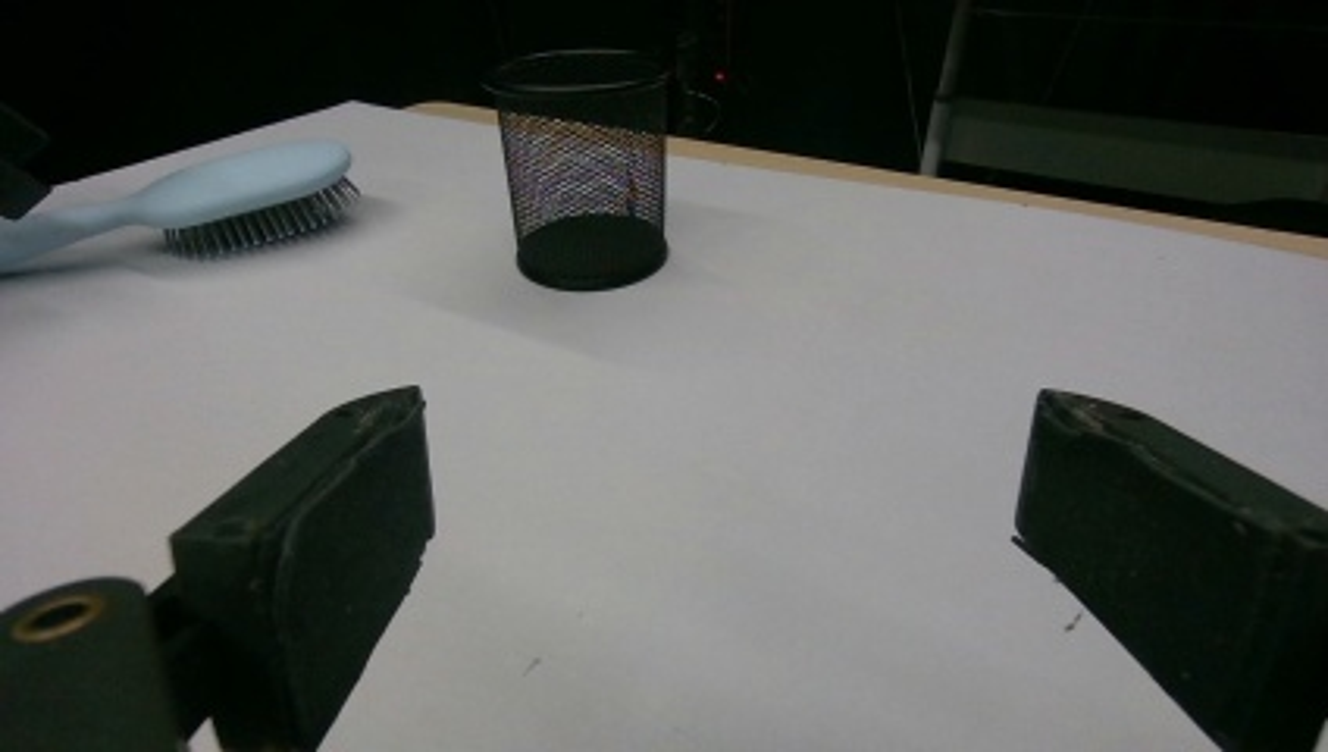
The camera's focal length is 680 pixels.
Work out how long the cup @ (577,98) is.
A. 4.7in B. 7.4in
A
